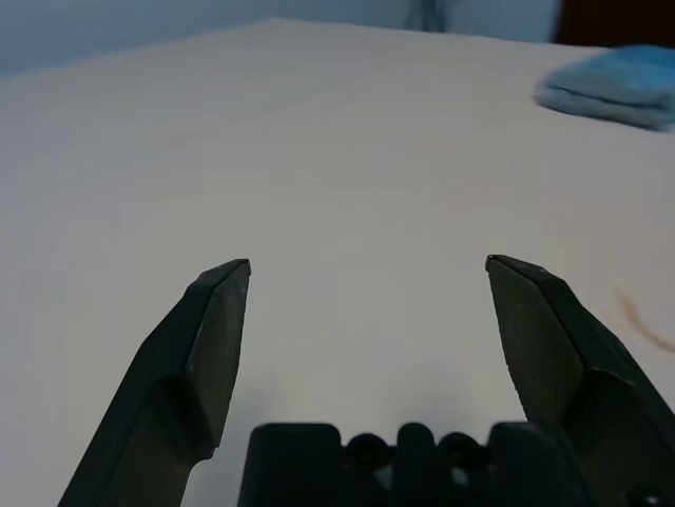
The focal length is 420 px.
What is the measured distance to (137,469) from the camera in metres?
0.068

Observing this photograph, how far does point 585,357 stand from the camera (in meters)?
0.077

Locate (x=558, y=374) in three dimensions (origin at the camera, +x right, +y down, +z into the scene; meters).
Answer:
(0.045, 0.024, 0.084)

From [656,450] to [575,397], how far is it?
14 mm

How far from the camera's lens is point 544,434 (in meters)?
0.059

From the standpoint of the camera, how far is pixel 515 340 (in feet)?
0.346

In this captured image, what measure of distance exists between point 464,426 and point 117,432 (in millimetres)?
152

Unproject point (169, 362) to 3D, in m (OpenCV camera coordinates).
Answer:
(-0.032, 0.021, 0.080)

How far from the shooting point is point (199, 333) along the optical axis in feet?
0.287

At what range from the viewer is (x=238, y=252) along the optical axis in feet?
0.947

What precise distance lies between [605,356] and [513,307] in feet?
0.105

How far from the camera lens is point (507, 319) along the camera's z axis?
0.362ft

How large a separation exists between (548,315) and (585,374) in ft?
0.055

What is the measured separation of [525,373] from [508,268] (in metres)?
0.027

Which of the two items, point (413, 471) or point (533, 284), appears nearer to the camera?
point (413, 471)

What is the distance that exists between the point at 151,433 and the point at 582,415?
80 millimetres

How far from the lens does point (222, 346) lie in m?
0.101

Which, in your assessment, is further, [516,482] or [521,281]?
[521,281]

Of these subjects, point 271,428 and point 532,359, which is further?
point 532,359

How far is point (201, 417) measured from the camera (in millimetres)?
84

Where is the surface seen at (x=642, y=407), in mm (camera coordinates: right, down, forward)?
(50, 25, 67)
